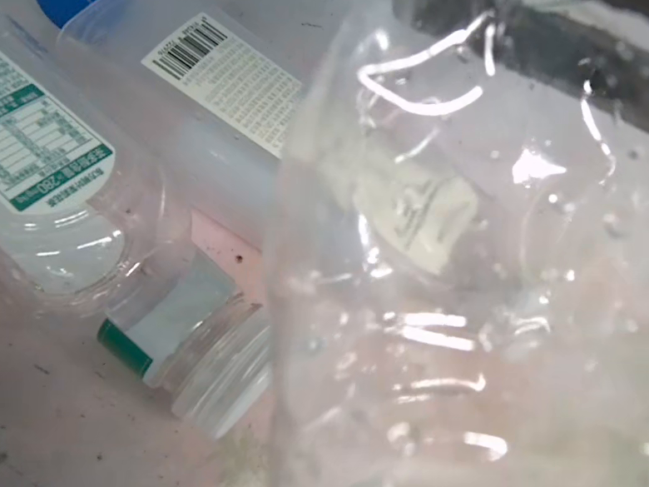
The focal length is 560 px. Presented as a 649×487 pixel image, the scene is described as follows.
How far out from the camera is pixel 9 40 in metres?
0.212

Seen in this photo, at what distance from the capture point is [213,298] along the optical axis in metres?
0.207

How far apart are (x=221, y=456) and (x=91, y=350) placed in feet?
0.194

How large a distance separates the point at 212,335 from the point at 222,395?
0.063ft

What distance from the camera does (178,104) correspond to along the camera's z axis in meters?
0.217

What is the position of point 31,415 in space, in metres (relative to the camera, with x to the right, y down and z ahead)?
(-0.092, 0.052, 0.223)

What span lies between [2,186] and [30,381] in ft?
0.232

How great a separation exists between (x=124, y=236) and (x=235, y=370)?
0.170 ft

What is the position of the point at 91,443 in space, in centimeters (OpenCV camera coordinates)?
(-7.4, 6.2, 22.3)

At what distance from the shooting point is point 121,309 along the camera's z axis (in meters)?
0.203

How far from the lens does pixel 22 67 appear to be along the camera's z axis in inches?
8.14

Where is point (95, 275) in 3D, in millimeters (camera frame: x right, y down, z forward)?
(-64, 8, 194)

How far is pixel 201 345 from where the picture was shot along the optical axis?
201mm

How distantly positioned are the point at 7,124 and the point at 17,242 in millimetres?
34

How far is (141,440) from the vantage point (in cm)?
22.6

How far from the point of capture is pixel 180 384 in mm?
200

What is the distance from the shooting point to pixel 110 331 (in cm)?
19.9

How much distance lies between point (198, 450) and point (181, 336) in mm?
51
